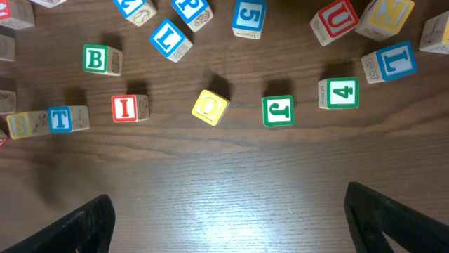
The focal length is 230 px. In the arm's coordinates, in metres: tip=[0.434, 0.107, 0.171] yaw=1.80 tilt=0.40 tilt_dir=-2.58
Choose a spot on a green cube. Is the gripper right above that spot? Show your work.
Green cube: at (102, 57)
Going straight down, the gripper lands at: (243, 147)
Error right in the picture ≈ -0.155 m
Error up in the picture ≈ 0.102 m
Picture right, in the arm's axes = (cos(yaw), sin(yaw)) = (cos(1.80), sin(1.80)) = (-0.227, 0.974)
Picture up, in the arm's axes = (-sin(yaw), cos(yaw)) = (-0.974, -0.227)
Move = error right × picture right + error up × picture up = -0.155 × (-0.227, 0.974) + 0.102 × (-0.974, -0.227) = (-0.064, -0.174) m
Goal = tip + move = (0.434, 0.107) + (-0.064, -0.174) = (0.370, -0.067) m
Length of the move = √((-0.064)² + (-0.174)²) = 0.185 m
Lined up (within 0.02 m)? 0.185 ≥ 0.02, so no
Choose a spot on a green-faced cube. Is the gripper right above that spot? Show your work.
Green-faced cube: at (337, 88)
Going straight down, the gripper lands at: (243, 147)
Error right in the picture ≈ 0.093 m
Error up in the picture ≈ 0.065 m
Picture right, in the arm's axes = (cos(yaw), sin(yaw)) = (cos(1.80), sin(1.80)) = (-0.227, 0.974)
Picture up, in the arm's axes = (-sin(yaw), cos(yaw)) = (-0.974, -0.227)
Move = error right × picture right + error up × picture up = 0.093 × (-0.227, 0.974) + 0.065 × (-0.974, -0.227) = (-0.084, 0.076) m
Goal = tip + move = (0.434, 0.107) + (-0.084, 0.076) = (0.350, 0.183) m
Length of the move = √((-0.084)² + 0.076²) = 0.113 m
Lined up (within 0.02 m)? 0.113 ≥ 0.02, so no
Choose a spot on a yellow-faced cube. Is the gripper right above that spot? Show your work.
Yellow-faced cube: at (211, 105)
Going straight down, the gripper lands at: (243, 147)
Error right in the picture ≈ -0.032 m
Error up in the picture ≈ 0.048 m
Picture right, in the arm's axes = (cos(yaw), sin(yaw)) = (cos(1.80), sin(1.80)) = (-0.227, 0.974)
Picture up, in the arm's axes = (-sin(yaw), cos(yaw)) = (-0.974, -0.227)
Move = error right × picture right + error up × picture up = -0.032 × (-0.227, 0.974) + 0.048 × (-0.974, -0.227) = (-0.039, -0.042) m
Goal = tip + move = (0.434, 0.107) + (-0.039, -0.042) = (0.395, 0.065) m
Length of the move = √((-0.039)² + (-0.042)²) = 0.057 m
Lined up (within 0.02 m)? 0.057 ≥ 0.02, so no
